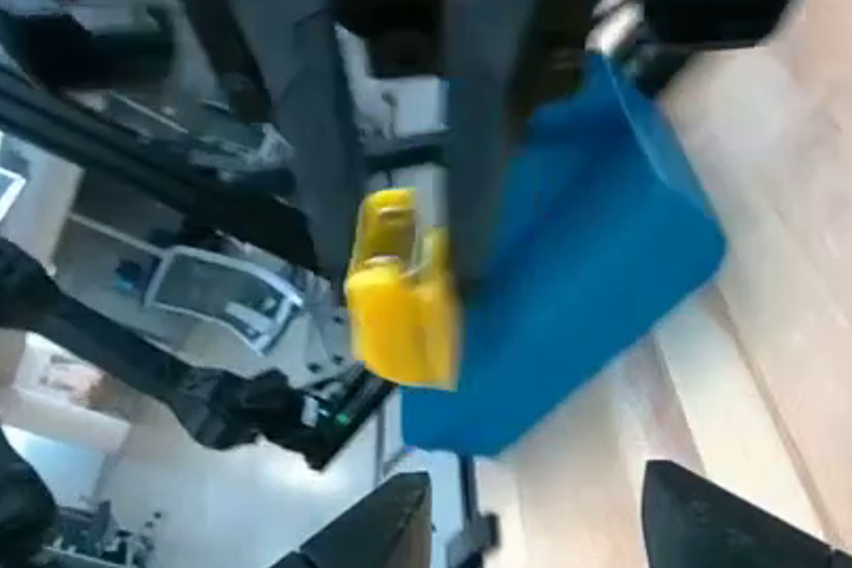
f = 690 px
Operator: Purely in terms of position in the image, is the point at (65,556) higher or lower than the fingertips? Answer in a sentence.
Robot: The point at (65,556) is lower in the image.
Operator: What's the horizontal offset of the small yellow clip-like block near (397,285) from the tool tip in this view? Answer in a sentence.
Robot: I'd say 0.9 inches left.
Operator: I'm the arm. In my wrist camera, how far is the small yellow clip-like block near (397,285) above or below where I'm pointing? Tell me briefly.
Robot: Should be 1.2 inches up.
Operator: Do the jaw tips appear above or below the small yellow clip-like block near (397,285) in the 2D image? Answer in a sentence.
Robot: In the 2D image, the jaw tips are below the small yellow clip-like block near (397,285).
